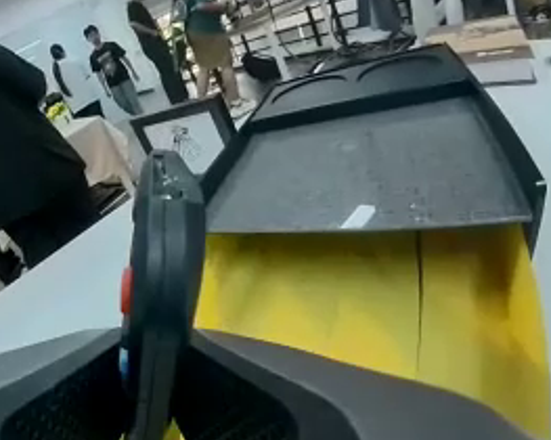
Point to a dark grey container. (x=373, y=166)
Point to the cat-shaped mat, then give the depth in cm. No cat-shaped mat visible
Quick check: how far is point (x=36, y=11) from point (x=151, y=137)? About 597.0 centimetres
